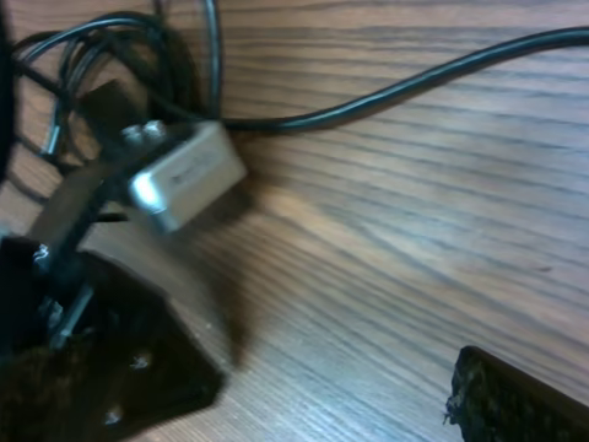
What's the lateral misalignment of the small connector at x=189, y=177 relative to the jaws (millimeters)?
Left: 27 millimeters
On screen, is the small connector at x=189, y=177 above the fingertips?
Yes
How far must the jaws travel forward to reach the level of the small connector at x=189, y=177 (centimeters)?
About 7.0 centimeters
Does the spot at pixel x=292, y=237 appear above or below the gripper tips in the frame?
Above
